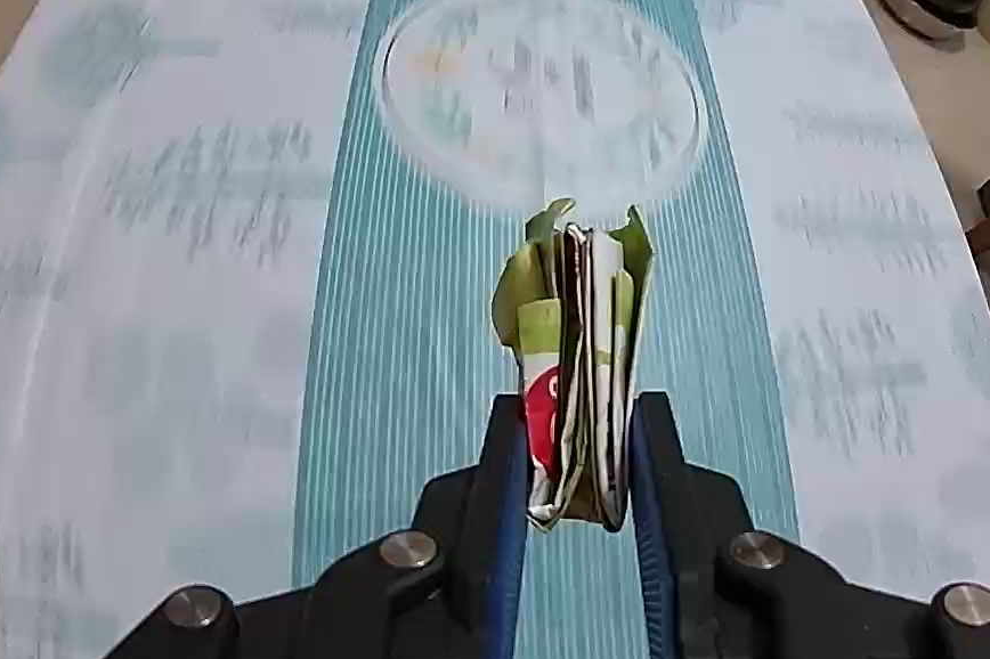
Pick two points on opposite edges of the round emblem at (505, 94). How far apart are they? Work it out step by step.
True size ≈ 20.2 cm
Edge pixels: (374, 84), (703, 110)
Size in the image = √((703 − 374)² + (110 − 84)²) = 330 px
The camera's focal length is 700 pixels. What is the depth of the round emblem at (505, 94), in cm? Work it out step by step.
Distance = focal length × true size / size in the image = 700 × 20.2 / 330 = 42.8 cm
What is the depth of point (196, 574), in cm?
23.3
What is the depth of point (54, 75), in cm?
33.5
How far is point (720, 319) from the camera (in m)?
0.355
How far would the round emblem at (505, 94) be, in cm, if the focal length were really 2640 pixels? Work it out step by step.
Distance = focal length × true size / size in the image = 2640 × 20.2 / 330 = 161.6 cm
